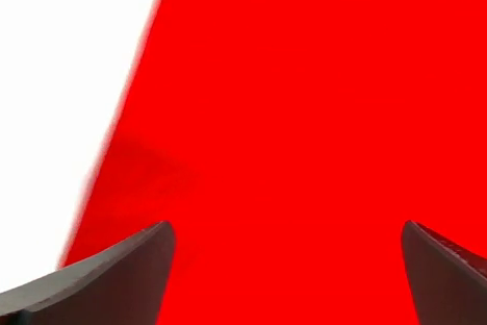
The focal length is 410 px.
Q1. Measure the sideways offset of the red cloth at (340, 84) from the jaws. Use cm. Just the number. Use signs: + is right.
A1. 3.8

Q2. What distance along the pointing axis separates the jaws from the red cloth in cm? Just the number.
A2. 16.2

